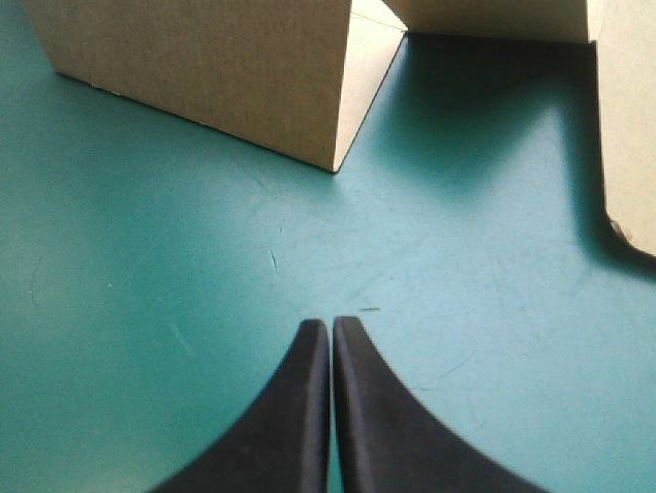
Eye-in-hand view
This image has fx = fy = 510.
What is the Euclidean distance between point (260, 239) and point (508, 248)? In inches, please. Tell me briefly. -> Straight line: 4.7 inches.
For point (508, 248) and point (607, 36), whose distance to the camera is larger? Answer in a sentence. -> I'd go with point (607, 36).
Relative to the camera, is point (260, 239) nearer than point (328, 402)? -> no
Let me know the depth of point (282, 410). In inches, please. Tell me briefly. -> Somewhere near 3.2 inches.
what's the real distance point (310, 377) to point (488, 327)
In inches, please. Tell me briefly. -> Estimated: 6.4 inches.
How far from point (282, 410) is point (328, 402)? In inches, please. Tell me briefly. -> About 0.8 inches.
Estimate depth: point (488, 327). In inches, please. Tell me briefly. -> Looks like 9.2 inches.
